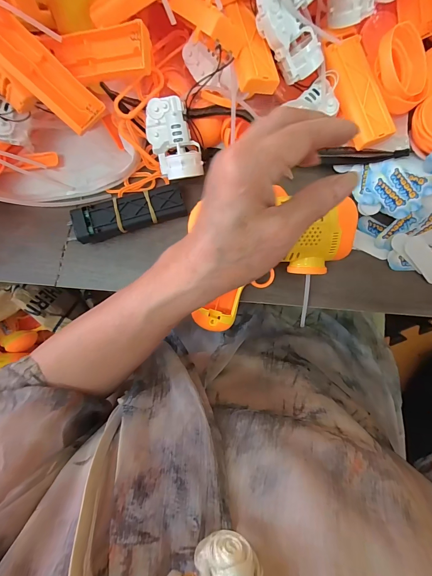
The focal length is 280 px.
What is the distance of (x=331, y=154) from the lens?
0.290 meters

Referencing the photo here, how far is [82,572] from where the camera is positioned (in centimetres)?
12.3

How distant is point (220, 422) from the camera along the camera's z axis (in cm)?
20.5

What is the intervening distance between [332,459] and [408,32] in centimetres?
36.4

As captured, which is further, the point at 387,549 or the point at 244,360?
the point at 244,360

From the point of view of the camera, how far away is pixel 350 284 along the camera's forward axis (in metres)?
0.293

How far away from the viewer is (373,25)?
27.1cm

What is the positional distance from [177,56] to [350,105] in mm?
170

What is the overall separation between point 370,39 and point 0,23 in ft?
1.063

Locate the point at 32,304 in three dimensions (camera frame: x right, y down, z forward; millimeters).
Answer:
(-274, 24, 424)

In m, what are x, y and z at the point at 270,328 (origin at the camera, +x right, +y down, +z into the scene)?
(0.074, 0.055, 0.389)

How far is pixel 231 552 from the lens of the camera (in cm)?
12.8

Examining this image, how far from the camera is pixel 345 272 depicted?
0.955ft

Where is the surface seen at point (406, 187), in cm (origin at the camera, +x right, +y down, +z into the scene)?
(18.0, -9.5, 26.9)

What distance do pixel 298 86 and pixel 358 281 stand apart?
20.0cm

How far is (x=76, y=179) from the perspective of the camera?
0.985 feet

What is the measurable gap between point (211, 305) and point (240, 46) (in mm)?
218

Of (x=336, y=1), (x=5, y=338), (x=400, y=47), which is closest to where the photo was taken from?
(x=336, y=1)

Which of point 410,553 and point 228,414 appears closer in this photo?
point 410,553

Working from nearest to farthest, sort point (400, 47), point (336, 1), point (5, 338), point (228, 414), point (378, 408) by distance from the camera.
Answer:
point (228, 414), point (336, 1), point (400, 47), point (378, 408), point (5, 338)

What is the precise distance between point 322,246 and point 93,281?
22.3cm

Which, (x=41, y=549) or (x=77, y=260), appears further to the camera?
(x=77, y=260)

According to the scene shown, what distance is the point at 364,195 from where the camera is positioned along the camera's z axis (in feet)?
0.897
